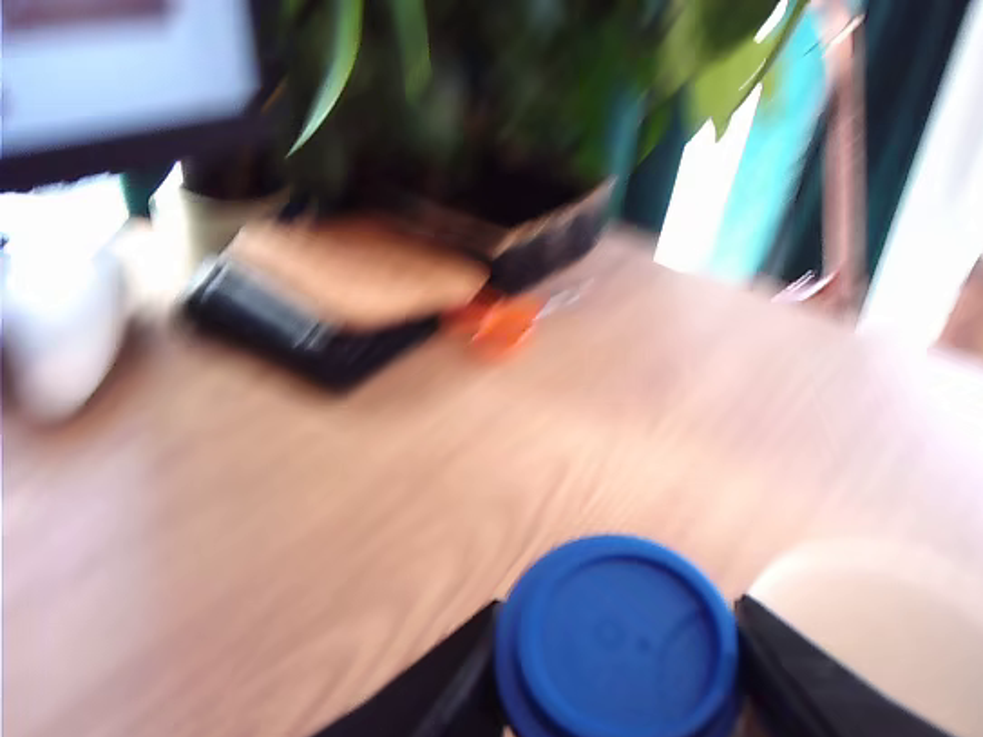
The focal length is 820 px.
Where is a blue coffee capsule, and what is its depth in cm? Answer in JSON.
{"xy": [616, 660], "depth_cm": 10.6}
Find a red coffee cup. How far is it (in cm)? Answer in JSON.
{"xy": [924, 660], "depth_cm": 24.5}
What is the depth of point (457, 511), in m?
0.347
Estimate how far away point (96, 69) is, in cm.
28.3
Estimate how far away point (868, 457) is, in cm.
41.8
